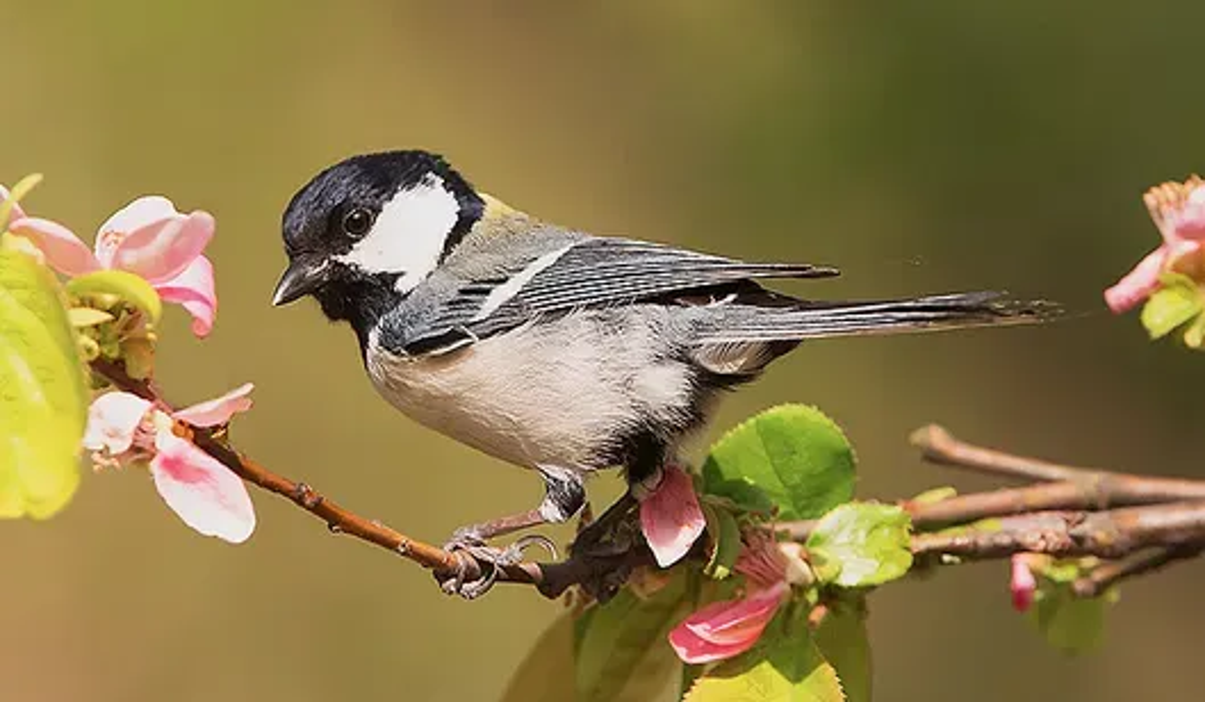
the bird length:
13 cm
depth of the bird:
42 cm
